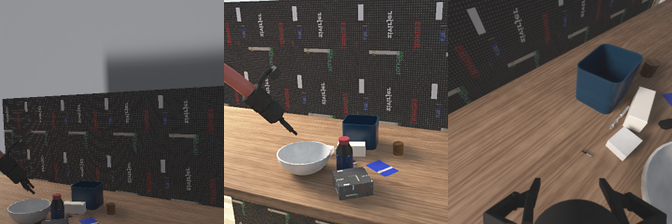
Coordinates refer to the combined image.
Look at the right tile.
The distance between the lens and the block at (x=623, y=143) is 0.24 m.
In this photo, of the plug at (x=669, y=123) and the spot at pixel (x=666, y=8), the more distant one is the spot at pixel (x=666, y=8).
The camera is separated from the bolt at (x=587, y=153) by 0.25 m.
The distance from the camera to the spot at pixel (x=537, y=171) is 0.24 m.
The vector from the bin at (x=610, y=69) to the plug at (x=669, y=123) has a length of 0.17 m.
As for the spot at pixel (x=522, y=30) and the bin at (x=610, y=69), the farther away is the spot at pixel (x=522, y=30).
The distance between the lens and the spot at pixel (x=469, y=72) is 0.46 m.
